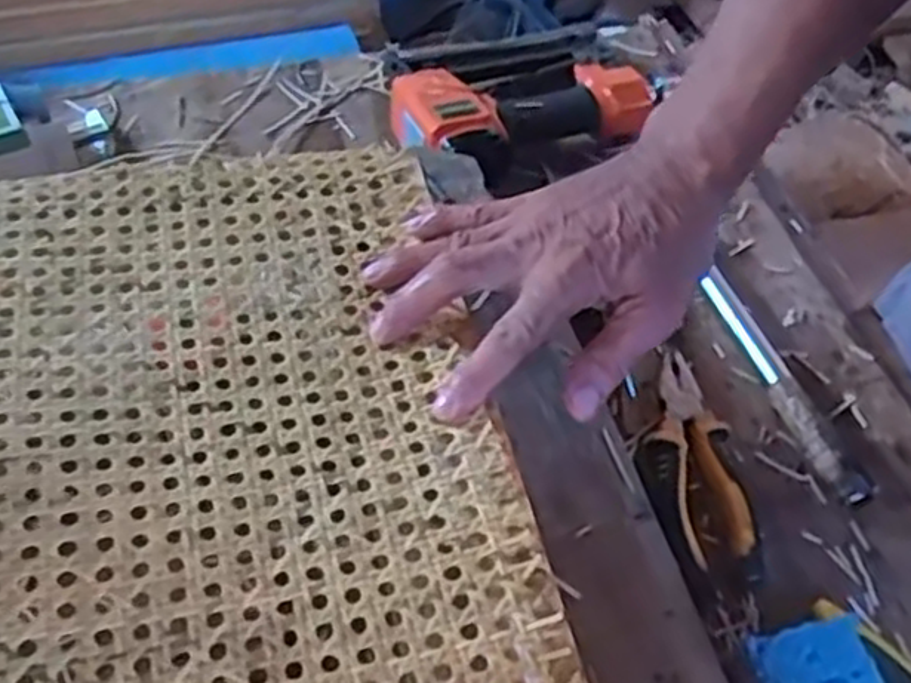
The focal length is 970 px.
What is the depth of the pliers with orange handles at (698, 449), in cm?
56.8
